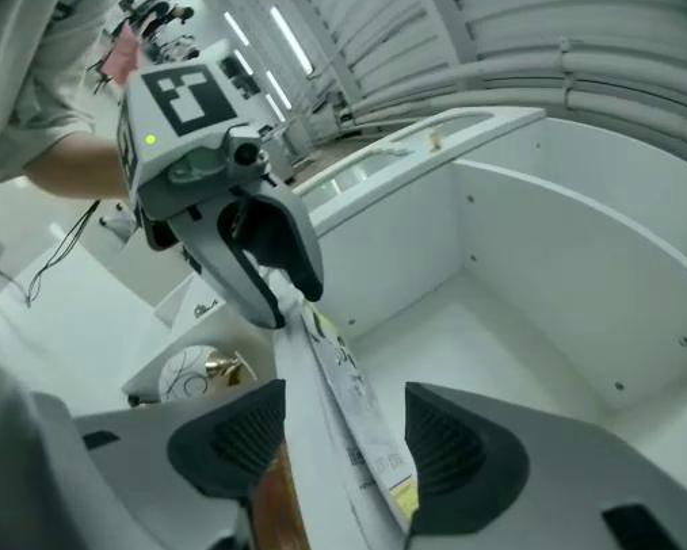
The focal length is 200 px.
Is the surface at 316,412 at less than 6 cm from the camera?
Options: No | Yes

No

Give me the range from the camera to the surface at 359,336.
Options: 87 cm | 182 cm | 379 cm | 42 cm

42 cm

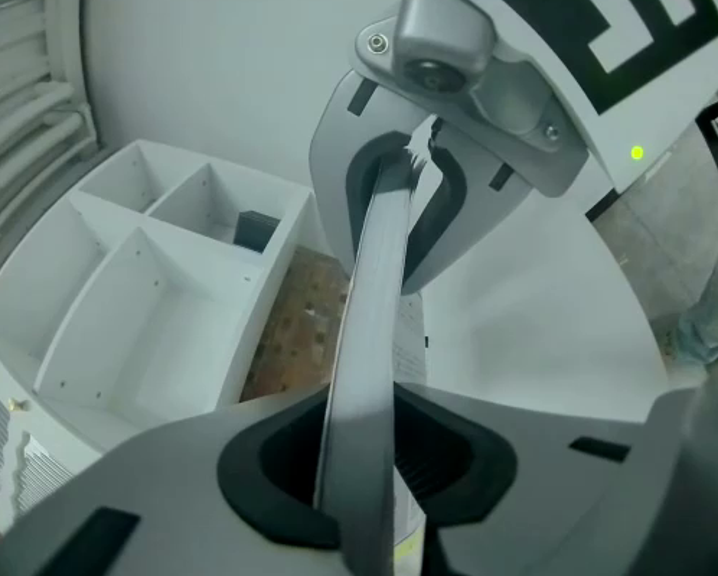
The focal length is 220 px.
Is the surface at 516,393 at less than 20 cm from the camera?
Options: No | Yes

No

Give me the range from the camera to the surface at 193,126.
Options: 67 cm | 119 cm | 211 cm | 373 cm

67 cm

